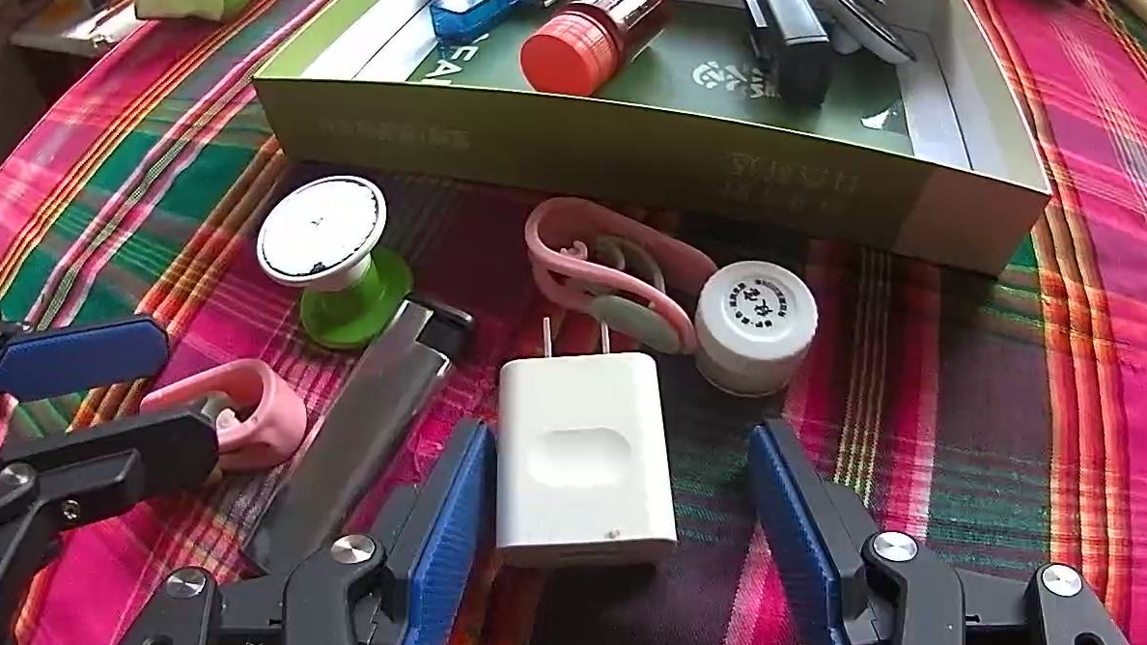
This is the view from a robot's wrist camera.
How wide is the white charger, so I know how far to open the claw?
a. 0.031 m
b. 0.015 m
-> a. 0.031 m
Please tell me the depth of the white charger as seen from the camera.
a. 0.056 m
b. 0.191 m
c. 0.104 m
-> c. 0.104 m
